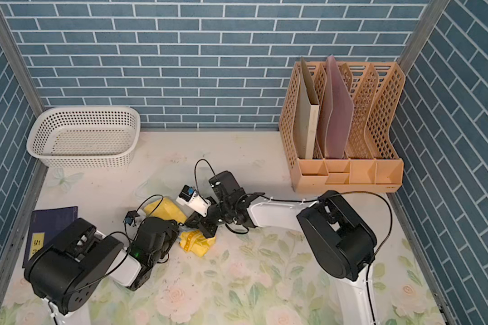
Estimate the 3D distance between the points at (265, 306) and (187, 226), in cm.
29.3
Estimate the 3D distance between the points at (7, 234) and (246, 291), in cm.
72.0
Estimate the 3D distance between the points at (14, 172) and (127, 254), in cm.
61.0
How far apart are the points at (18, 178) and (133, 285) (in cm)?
59.0
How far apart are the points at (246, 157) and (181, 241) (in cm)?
40.8
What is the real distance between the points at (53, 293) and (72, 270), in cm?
3.9
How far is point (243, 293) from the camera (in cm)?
86.2
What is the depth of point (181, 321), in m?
0.819
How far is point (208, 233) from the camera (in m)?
0.883
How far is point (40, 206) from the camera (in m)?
1.027
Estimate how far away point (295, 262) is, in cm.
91.8
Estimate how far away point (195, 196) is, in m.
0.878
